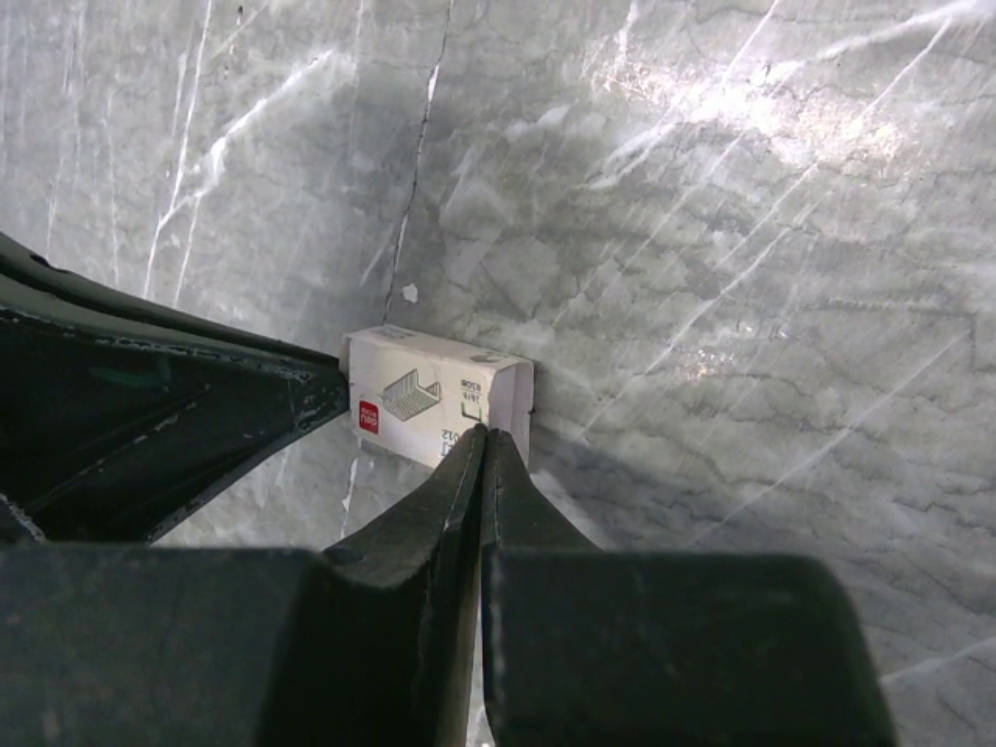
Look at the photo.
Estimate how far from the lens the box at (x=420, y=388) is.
Around 15.7 centimetres.
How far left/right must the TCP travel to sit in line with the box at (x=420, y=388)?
Left 1.7 centimetres.
